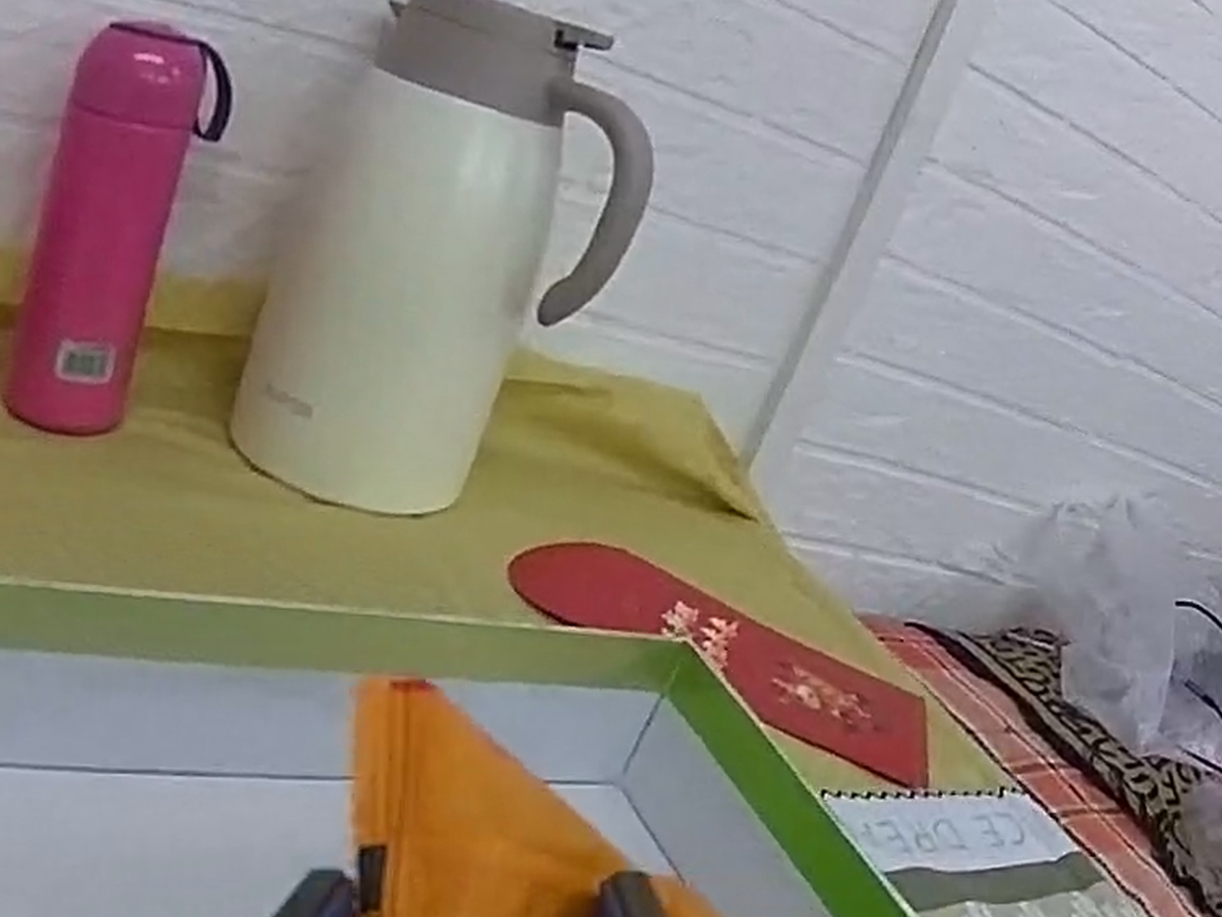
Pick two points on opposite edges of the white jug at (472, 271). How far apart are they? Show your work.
Actual size ≈ 14.1 cm
Endpoints: (307, 197), (569, 315)
Apparent size = sqrt((569 - 307)^2 + (315 - 197)^2) = 287 px
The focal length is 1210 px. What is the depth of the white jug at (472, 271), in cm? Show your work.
Distance = focal length * actual size / apparent size = 1210 * 14.1 / 287 = 59.4 cm
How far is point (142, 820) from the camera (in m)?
0.354
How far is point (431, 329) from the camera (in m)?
0.567
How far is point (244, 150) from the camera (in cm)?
59.7
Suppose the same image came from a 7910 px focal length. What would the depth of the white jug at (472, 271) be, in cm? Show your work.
Distance = focal length * actual size / apparent size = 7910 * 14.1 / 287 = 388.6 cm
